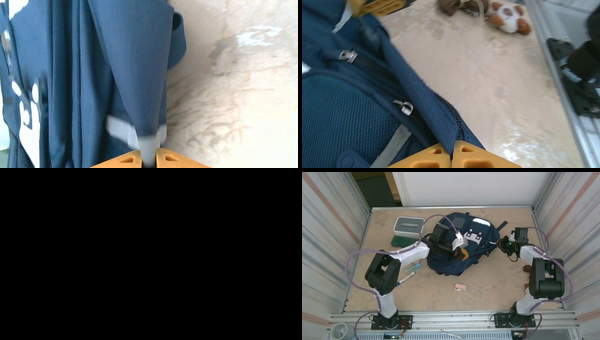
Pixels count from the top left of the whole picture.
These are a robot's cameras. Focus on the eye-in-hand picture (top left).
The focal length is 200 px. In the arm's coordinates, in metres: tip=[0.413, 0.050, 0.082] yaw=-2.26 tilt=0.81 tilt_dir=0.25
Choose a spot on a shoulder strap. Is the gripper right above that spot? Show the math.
Shoulder strap: pixel (140, 68)
Spot straight below the gripper: (211, 131)
Offset right in the image ≈ -0.001 m
Offset up in the image ≈ 0.042 m
Image right, in the arm's axes = (cos(yaw), sin(yaw)) = (cos(-2.26), sin(-2.26)) = (-0.636, -0.772)
Image up, in the arm's axes = (-sin(yaw), cos(yaw)) = (0.772, -0.636)
Move = offset right × image right + offset up × image up = -0.001 × (-0.636, -0.772) + 0.042 × (0.772, -0.636) = (0.033, -0.026) m
Goal = tip + move = (0.413, 0.050) + (0.033, -0.026) = (0.446, 0.024) m
Length of the move = √(0.033² + (-0.026)²) = 0.042 m
Lined up (within 0.02 m)? 0.042 ≥ 0.02, so no
